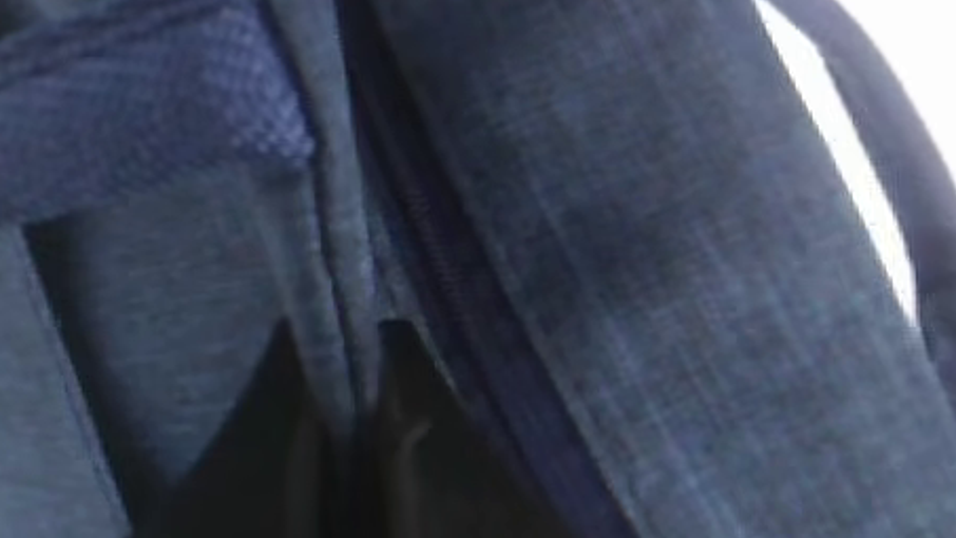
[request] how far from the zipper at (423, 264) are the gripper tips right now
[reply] 1.0 in
